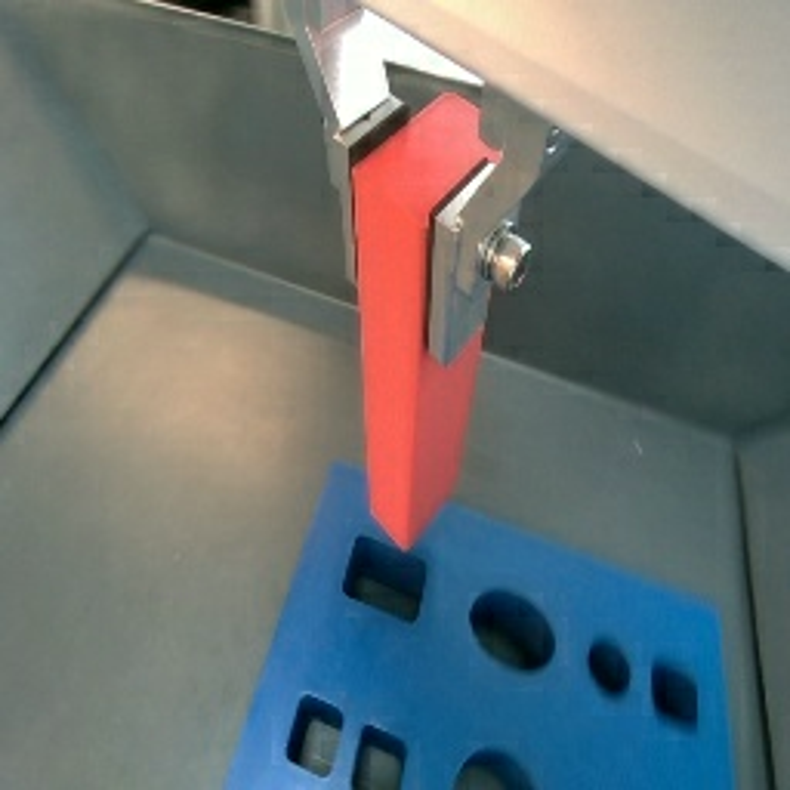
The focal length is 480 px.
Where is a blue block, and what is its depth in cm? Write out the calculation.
Position in the image: (557, 668)
Opposite edges: (279, 627), (717, 627)
Size in pixels = 717 − 279 = 438 px
Actual size ≈ 23.8 cm
Depth = focal length × actual size / size in pixels = 480 × 23.8 / 438 = 26.1 cm
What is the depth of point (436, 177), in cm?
11.7
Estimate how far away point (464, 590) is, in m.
0.27
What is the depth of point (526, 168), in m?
0.10
